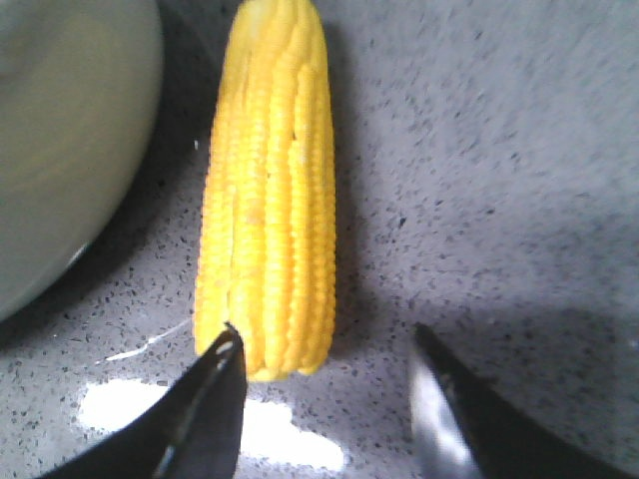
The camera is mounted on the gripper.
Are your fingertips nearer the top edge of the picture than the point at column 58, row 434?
Yes
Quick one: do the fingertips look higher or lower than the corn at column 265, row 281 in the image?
Lower
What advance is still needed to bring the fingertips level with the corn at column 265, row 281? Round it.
5 centimetres
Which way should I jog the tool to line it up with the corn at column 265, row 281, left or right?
Left
